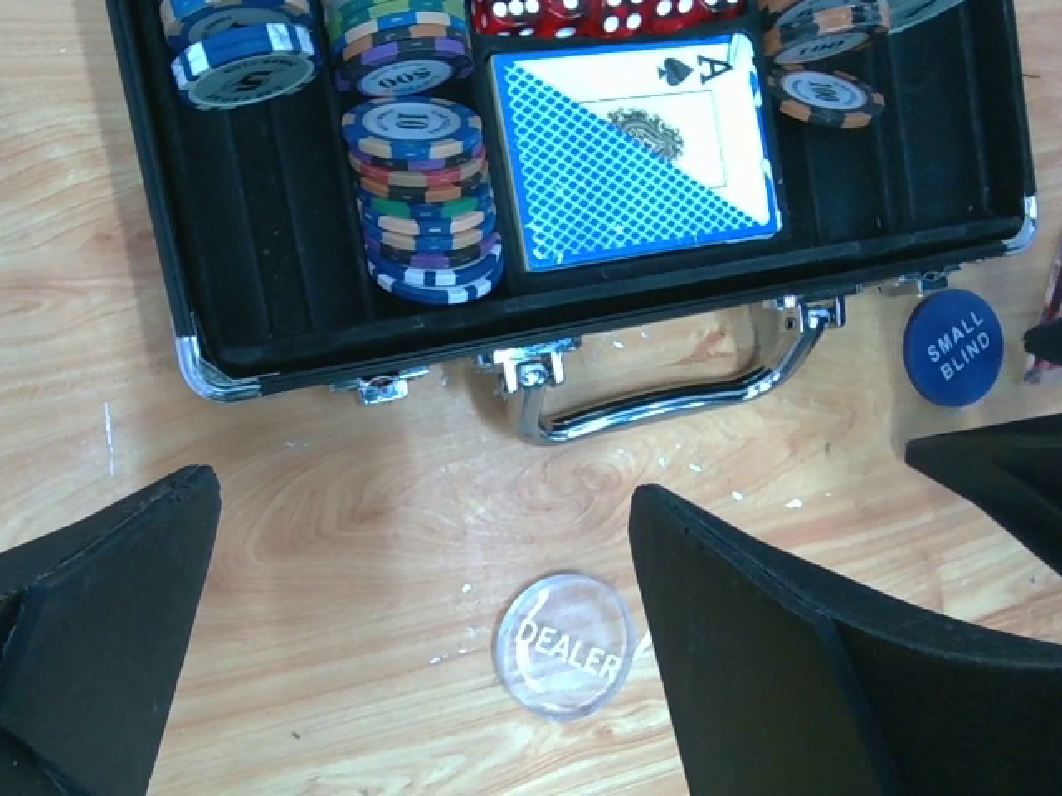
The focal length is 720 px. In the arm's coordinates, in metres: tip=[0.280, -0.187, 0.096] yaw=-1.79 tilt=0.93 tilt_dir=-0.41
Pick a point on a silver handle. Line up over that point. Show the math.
Silver handle: pixel (792, 322)
Where the gripper would land: (362, 471)
Offset right in the picture ~ 0.139 m
Offset up in the picture ~ 0.051 m
Picture right, in the arm's axes = (cos(yaw), sin(yaw)) = (cos(-1.79), sin(-1.79)) = (-0.217, -0.976)
Picture up, in the arm's axes = (-sin(yaw), cos(yaw)) = (0.976, -0.217)
Move = offset right * picture right + offset up * picture up = 0.139 * (-0.217, -0.976) + 0.051 * (0.976, -0.217) = (0.020, -0.147) m
New position = tip + move = (0.280, -0.187) + (0.020, -0.147) = (0.300, -0.334) m
Length of the move = sqrt(0.020**2 + (-0.147)**2) = 0.148 m
Lined up before the move (within 0.02 m)? 0.148 >= 0.02, so no
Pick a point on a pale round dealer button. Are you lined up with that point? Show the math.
Pale round dealer button: pixel (566, 622)
Where the gripper would land: (362, 471)
Offset right in the picture ~ 0.074 m
Offset up in the picture ~ -0.053 m
Picture right, in the arm's axes = (cos(yaw), sin(yaw)) = (cos(-1.79), sin(-1.79)) = (-0.217, -0.976)
Picture up, in the arm's axes = (-sin(yaw), cos(yaw)) = (0.976, -0.217)
Move = offset right * picture right + offset up * picture up = 0.074 * (-0.217, -0.976) + (-0.053) * (0.976, -0.217) = (-0.068, -0.061) m
New position = tip + move = (0.280, -0.187) + (-0.068, -0.061) = (0.212, -0.248) m
Length of the move = sqrt((-0.068)**2 + (-0.061)**2) = 0.091 m
Lined up (within 0.02 m)? 0.091 >= 0.02, so no
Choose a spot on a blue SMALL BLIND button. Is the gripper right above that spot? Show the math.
Blue SMALL BLIND button: pixel (953, 340)
Where the gripper would land: (362, 471)
Offset right in the picture ~ 0.238 m
Offset up in the picture ~ 0.053 m
Picture right, in the arm's axes = (cos(yaw), sin(yaw)) = (cos(-1.79), sin(-1.79)) = (-0.217, -0.976)
Picture up, in the arm's axes = (-sin(yaw), cos(yaw)) = (0.976, -0.217)
Move = offset right * picture right + offset up * picture up = 0.238 * (-0.217, -0.976) + 0.053 * (0.976, -0.217) = (0.000, -0.244) m
New position = tip + move = (0.280, -0.187) + (0.000, -0.244) = (0.280, -0.431) m
Length of the move = sqrt(0.000**2 + (-0.244)**2) = 0.244 m
Lined up (within 0.02 m)? 0.244 >= 0.02, so no
